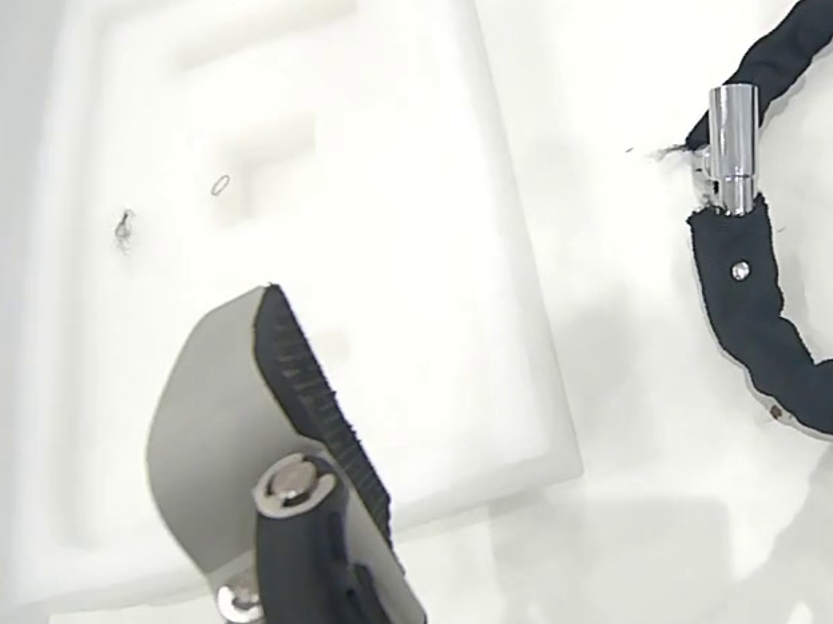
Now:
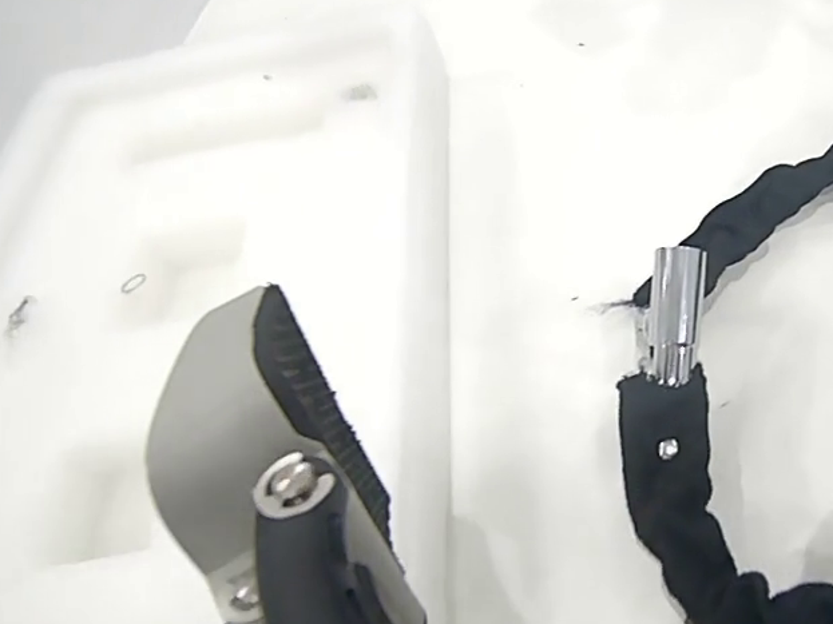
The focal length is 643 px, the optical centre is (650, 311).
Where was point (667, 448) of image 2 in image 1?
[740, 270]
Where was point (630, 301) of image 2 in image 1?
[683, 145]
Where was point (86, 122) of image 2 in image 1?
[120, 37]
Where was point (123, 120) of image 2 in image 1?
[157, 30]
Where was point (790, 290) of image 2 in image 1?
[831, 117]
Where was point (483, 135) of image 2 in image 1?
[509, 0]
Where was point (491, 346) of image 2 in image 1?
[561, 202]
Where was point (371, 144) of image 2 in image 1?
[411, 21]
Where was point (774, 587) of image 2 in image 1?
out of view
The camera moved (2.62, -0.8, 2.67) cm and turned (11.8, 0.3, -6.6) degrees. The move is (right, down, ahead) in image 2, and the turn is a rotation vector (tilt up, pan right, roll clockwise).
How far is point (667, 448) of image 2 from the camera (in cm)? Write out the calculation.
Match in image 1: (740, 270)
Lens distortion: small
Without the rotation = (740, 270) rotated by (-11.8, -0.3, 6.6) degrees = (734, 413)
Disparity in x = 734 - 667 = 67 px
Pixels from centre = 734 - 650 = 84 px
Depth = (focal length * move right - pixels from centre * move ahead) / disparity = (643 * 2.62 - 84 * 2.67) / 67 = (1684.66 - 224.28) / 67 = 1460.38 / 67 = 21.8 cm
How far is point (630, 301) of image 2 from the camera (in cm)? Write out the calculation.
Match in image 1: (683, 145)
Lens distortion: small
Without the rotation = (683, 145) rotated by (-11.8, -0.3, 6.6) degrees = (689, 285)
Disparity in x = 689 - 630 = 59 px
Pixels from centre = 689 - 650 = 39 px
Depth = (focal length * move right - pixels from centre * move ahead) / disparity = (643 * 2.62 - 39 * 2.67) / 59 = (1684.66 - 104.13) / 59 = 1580.53 / 59 = 26.8 cm
